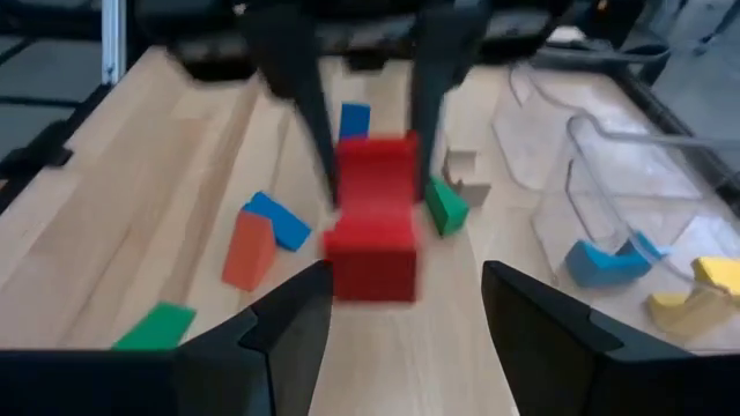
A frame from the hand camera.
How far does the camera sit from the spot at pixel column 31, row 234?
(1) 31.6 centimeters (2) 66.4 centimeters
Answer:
(1)
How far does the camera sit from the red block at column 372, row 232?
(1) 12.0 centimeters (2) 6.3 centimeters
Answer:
(1)
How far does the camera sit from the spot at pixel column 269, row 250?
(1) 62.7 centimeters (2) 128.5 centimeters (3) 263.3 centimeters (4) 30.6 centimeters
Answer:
(4)
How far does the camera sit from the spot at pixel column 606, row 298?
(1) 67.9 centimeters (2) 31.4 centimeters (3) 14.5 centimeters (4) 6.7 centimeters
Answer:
(2)
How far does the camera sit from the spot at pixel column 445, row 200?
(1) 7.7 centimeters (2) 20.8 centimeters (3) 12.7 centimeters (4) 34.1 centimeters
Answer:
(4)
